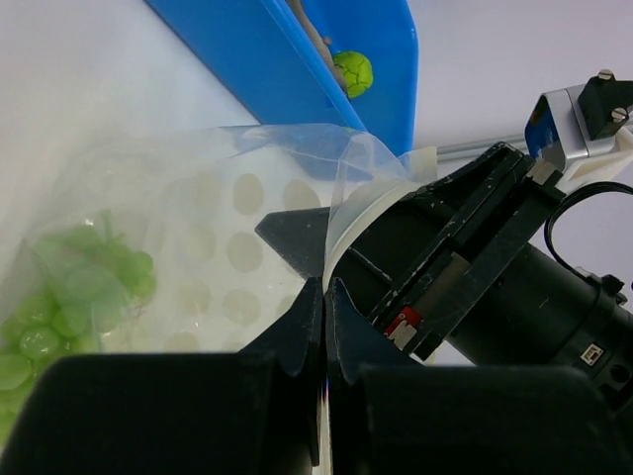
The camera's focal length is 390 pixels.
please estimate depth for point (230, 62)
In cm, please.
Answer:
Around 36.4cm.
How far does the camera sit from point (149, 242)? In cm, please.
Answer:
Around 31.1cm.
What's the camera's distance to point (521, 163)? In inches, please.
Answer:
Around 6.1in.
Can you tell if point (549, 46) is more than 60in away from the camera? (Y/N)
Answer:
N.
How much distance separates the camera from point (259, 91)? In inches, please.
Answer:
Around 15.4in.
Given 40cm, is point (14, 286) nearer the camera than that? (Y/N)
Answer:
Y.
